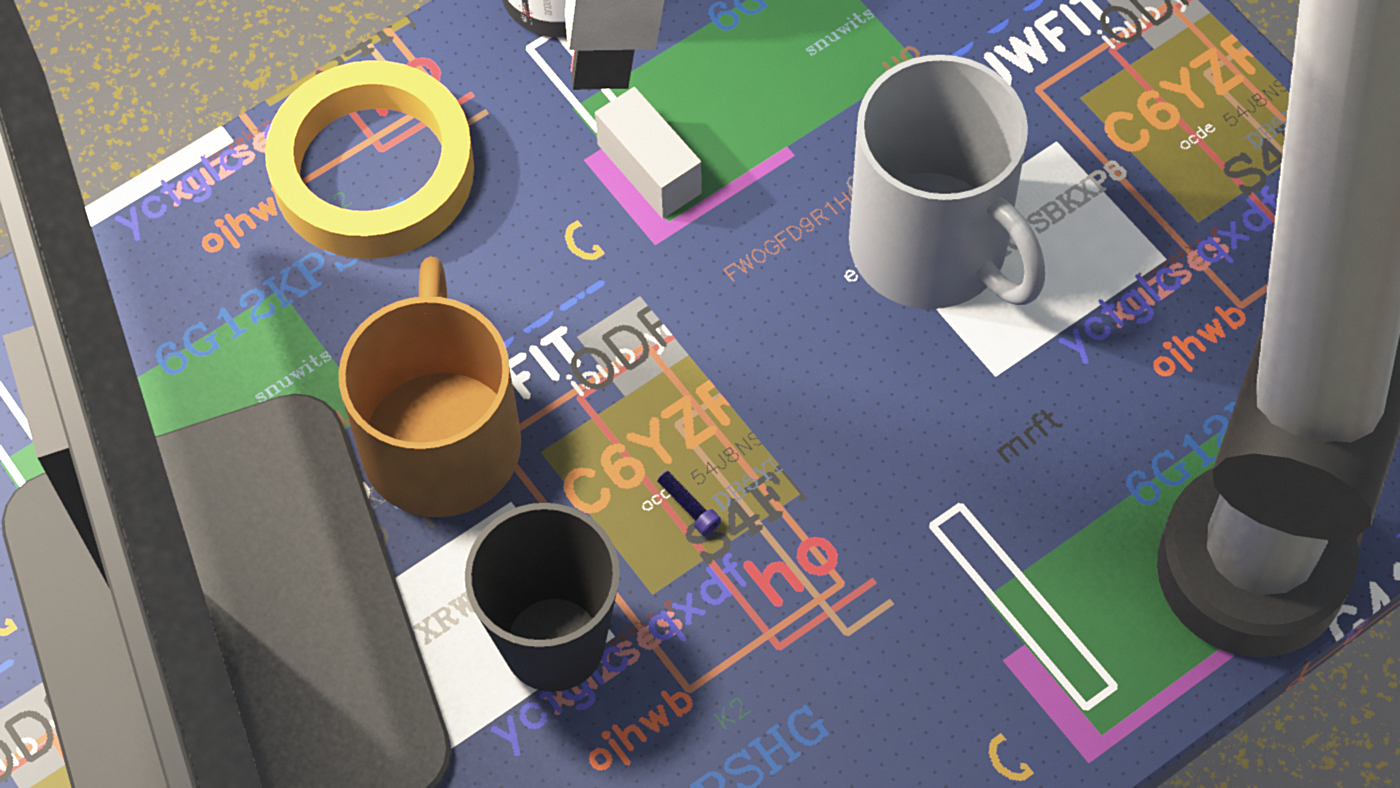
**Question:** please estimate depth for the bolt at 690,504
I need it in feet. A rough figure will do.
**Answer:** 4

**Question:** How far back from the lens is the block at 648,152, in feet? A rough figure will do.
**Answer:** 4

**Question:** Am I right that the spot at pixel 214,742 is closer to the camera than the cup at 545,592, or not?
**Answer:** Yes.

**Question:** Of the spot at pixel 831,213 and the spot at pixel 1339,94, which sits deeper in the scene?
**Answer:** spot at pixel 831,213

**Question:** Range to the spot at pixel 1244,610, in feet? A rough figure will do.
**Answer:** 4

